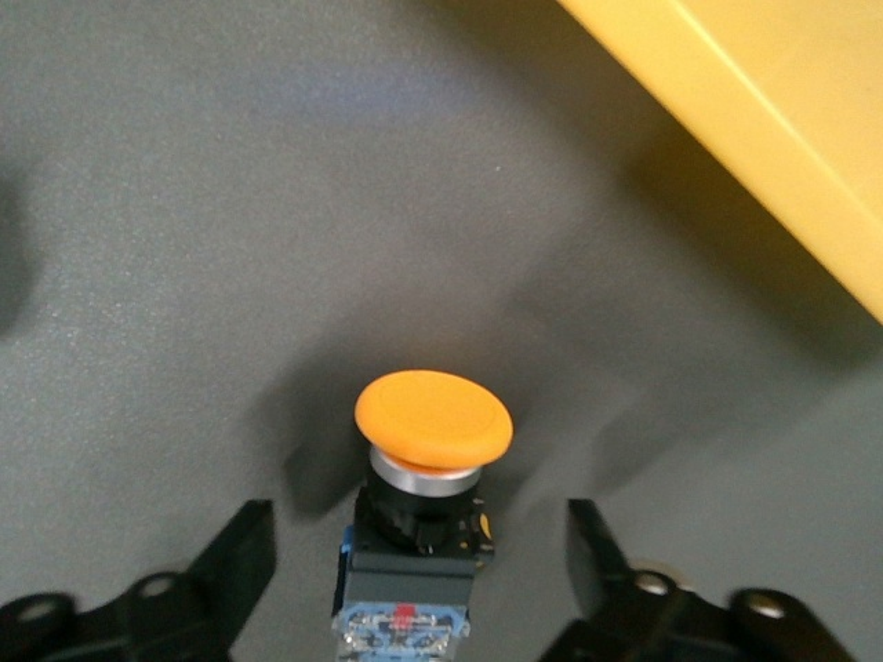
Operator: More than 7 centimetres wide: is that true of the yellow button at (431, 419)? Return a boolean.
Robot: false
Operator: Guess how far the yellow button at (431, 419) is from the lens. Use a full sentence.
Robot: The z-distance from the camera to the yellow button at (431, 419) is 13.1 centimetres.
